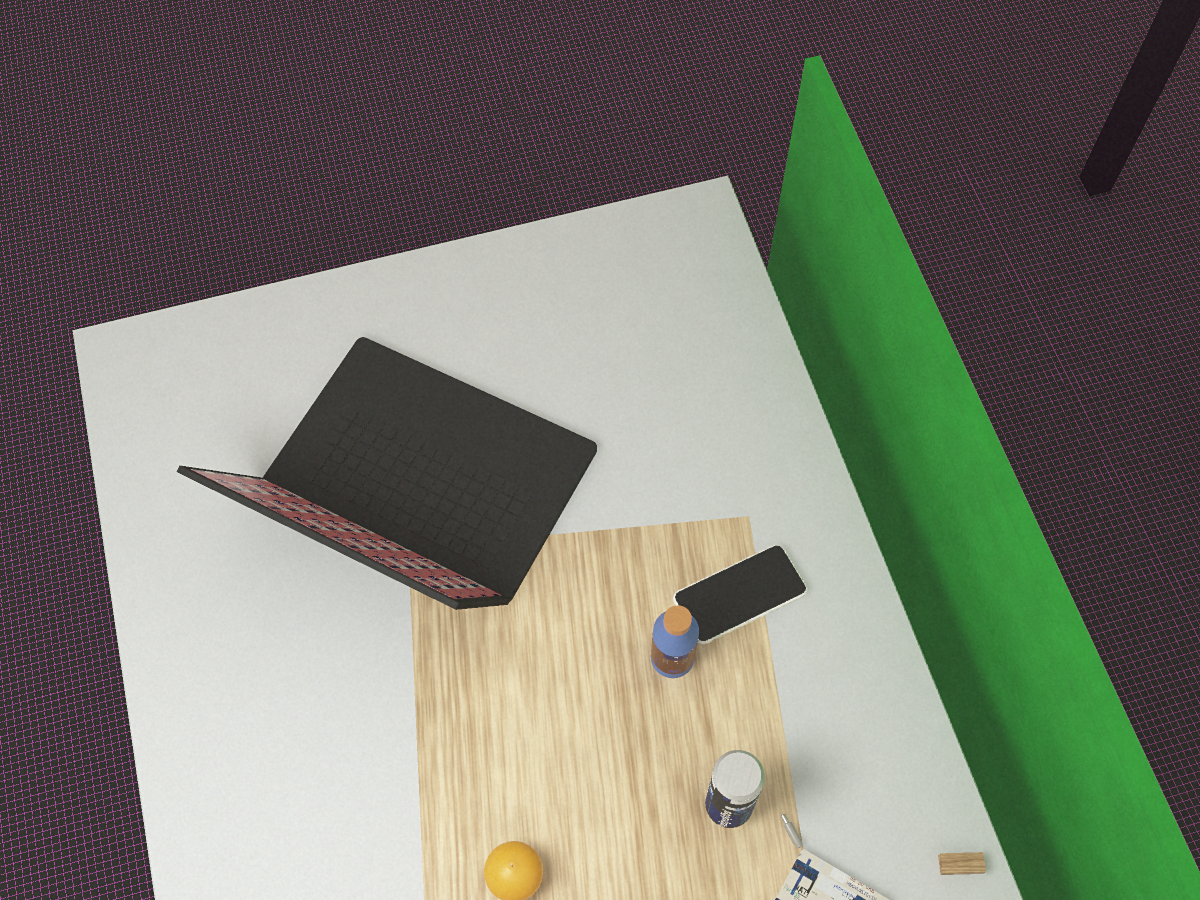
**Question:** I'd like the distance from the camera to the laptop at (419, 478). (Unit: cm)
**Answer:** 177 cm

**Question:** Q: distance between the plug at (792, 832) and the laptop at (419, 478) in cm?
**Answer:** 61 cm

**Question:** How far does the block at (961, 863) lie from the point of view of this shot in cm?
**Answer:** 156 cm

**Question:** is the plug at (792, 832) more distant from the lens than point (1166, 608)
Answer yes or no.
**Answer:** No

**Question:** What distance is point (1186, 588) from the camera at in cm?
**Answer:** 246 cm

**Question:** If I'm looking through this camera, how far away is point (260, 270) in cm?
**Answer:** 276 cm

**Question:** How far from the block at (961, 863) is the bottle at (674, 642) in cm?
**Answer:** 39 cm

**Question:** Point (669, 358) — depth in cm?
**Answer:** 186 cm

